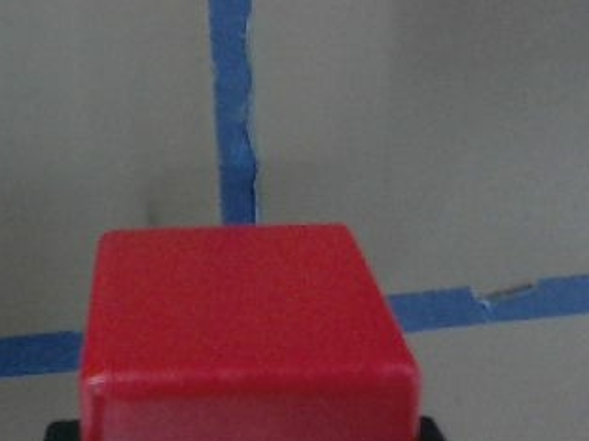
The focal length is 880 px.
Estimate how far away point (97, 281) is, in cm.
15.2
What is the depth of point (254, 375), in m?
0.127
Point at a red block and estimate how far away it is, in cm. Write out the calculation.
Location: (250, 371)
Edge pixels: (82, 414), (415, 414)
Size in pixels = 415 - 82 = 333 px
Physical size ≈ 4.9 cm
Depth = focal length × physical size / size in pixels = 880 × 4.9 / 333 = 12.9 cm
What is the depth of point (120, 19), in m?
0.196
